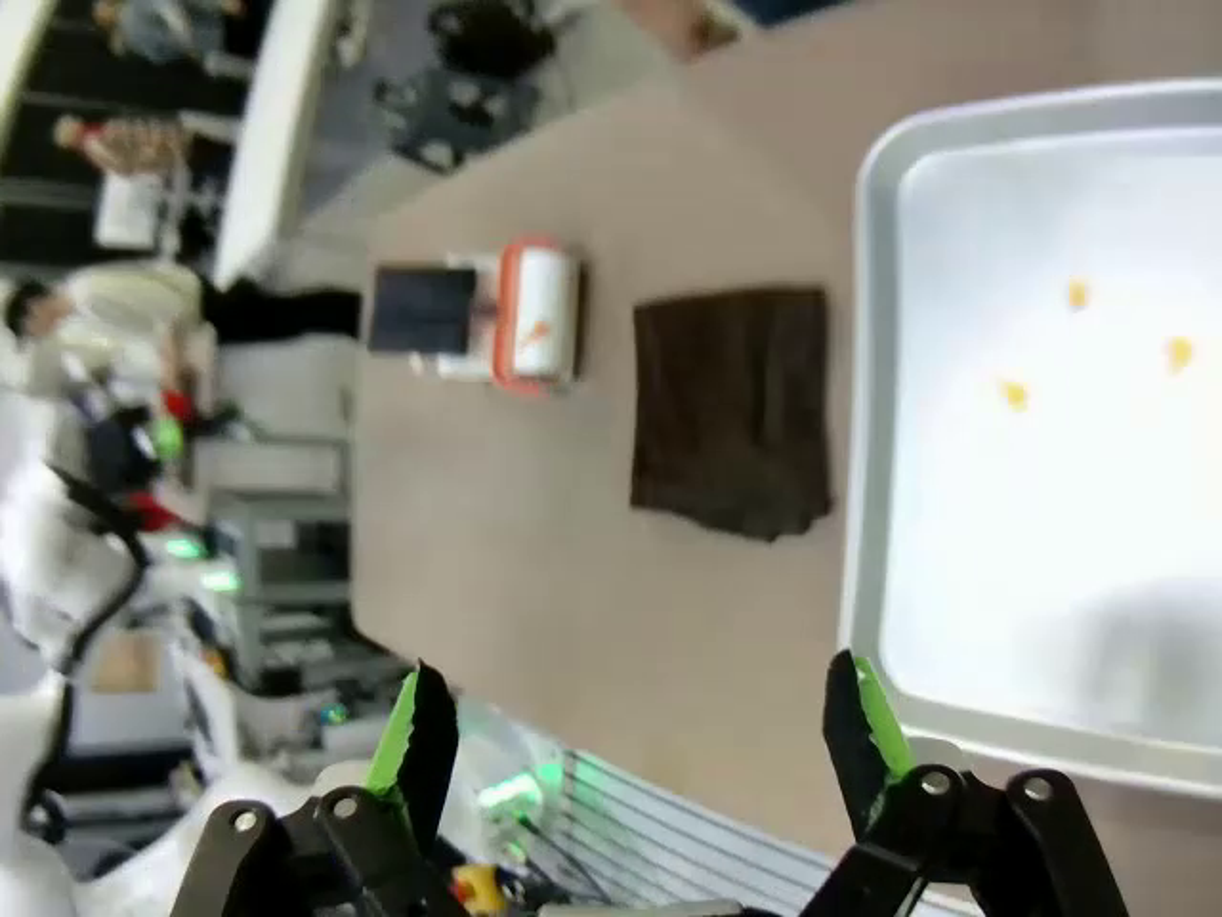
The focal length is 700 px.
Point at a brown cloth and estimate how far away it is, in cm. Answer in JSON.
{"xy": [732, 363], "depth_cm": 46.1}
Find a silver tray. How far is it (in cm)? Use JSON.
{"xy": [1033, 577], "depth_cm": 32.2}
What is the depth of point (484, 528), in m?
0.690
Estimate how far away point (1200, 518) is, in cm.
25.5
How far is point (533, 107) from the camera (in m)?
1.990
